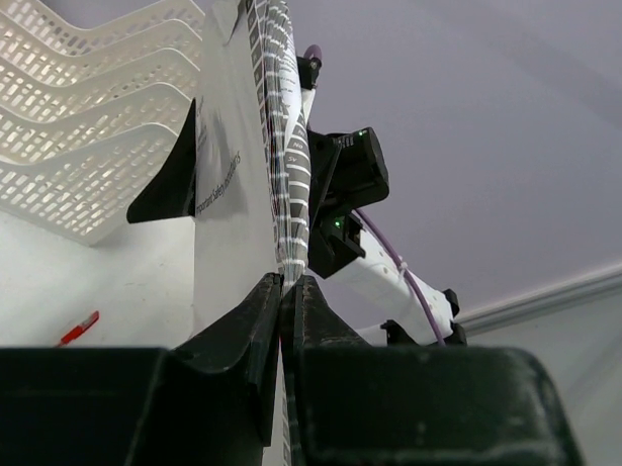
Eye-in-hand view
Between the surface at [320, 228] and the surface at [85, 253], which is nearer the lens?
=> The surface at [320, 228]
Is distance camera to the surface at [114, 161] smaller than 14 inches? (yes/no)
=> No
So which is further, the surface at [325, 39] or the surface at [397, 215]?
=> The surface at [397, 215]
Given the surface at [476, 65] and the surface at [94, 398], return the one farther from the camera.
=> The surface at [476, 65]
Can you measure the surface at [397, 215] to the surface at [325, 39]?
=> 13.9 inches
